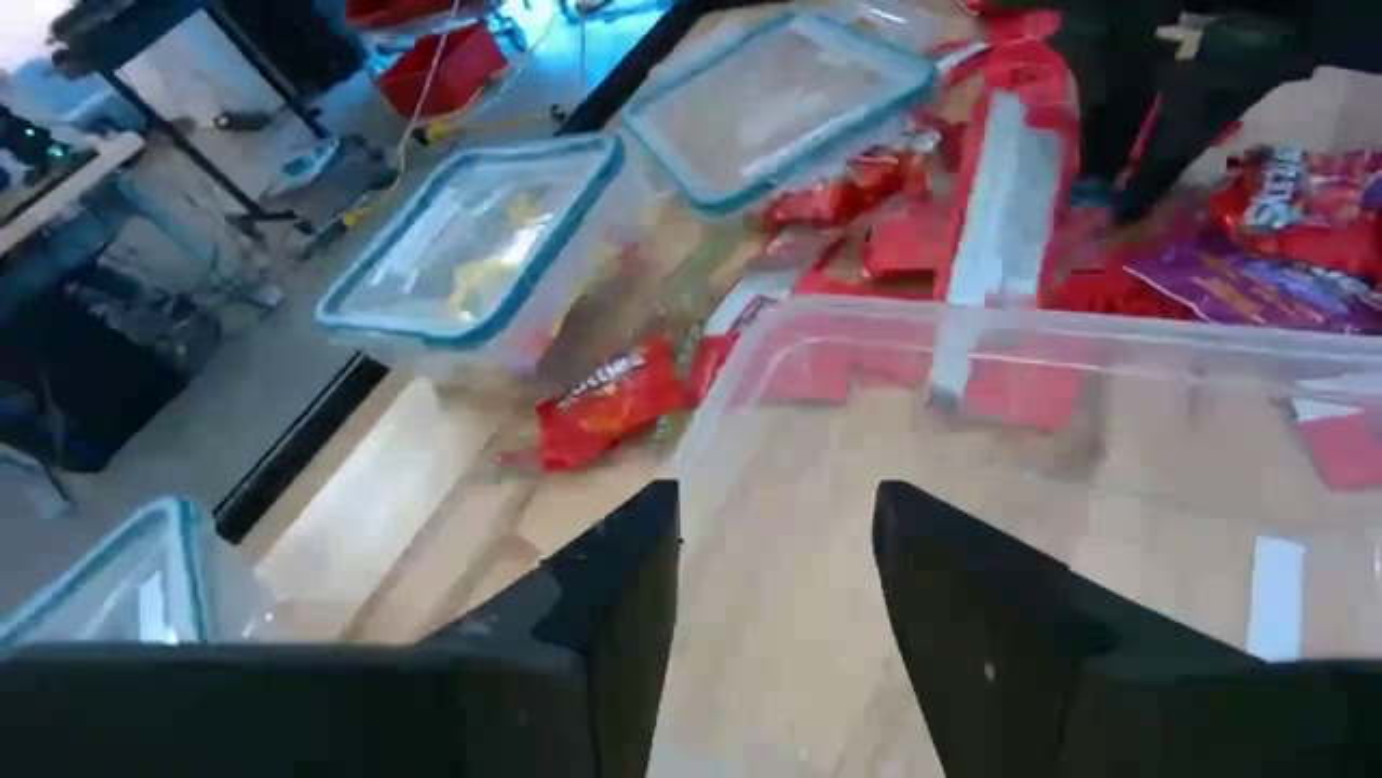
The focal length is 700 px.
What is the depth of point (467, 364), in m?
0.390
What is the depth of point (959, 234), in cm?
32.3
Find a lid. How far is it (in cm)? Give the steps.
Location: (443, 277)
Edge pixels: (393, 334), (571, 137)
Size in pixels = sqrt((571 - 393)^2 + (334 - 137)^2) = 266 px
True size ≈ 16.5 cm
Depth = focal length * true size / size in pixels = 700 * 16.5 / 266 = 43.4 cm
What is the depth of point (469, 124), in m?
2.985
